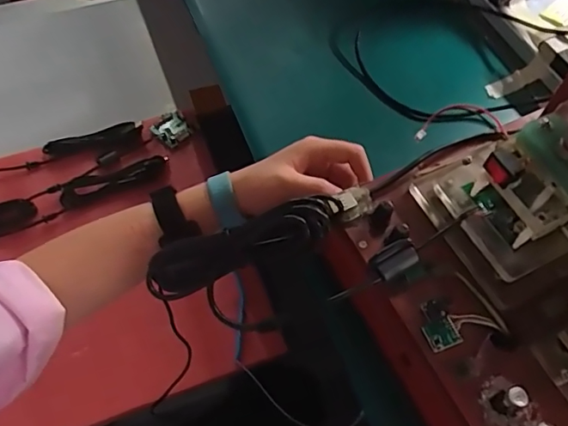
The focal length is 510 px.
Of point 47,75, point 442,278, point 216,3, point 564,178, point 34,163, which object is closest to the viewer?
point 564,178

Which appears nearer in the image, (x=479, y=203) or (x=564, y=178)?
(x=564, y=178)

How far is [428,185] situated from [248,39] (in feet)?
1.153

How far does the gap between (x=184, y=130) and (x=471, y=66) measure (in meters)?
0.422

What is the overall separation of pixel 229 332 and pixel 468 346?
1.177ft

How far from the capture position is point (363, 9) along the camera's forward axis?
0.619 metres

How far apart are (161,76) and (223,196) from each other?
0.621m

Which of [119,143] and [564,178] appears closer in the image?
[564,178]

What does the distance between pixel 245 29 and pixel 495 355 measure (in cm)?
48.1

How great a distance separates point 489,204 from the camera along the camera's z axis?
1.185ft

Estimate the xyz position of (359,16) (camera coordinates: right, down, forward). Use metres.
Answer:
(0.090, -0.235, 0.611)

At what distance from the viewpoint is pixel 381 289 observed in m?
0.348

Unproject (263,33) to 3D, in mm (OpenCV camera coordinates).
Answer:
(-26, -226, 641)

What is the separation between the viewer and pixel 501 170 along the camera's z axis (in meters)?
0.322

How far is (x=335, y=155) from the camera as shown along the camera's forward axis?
0.426 meters

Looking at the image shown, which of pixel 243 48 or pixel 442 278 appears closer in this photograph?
pixel 442 278

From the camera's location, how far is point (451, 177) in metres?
0.377

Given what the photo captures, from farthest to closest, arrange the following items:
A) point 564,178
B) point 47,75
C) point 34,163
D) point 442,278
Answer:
point 47,75
point 34,163
point 442,278
point 564,178

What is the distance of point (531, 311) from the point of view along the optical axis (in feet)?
1.147

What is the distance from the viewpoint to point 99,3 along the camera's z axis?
0.950 metres

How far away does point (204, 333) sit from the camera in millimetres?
636

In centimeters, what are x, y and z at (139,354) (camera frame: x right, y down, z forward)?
(-17.9, 17.6, 63.4)

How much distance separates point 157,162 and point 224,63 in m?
0.188
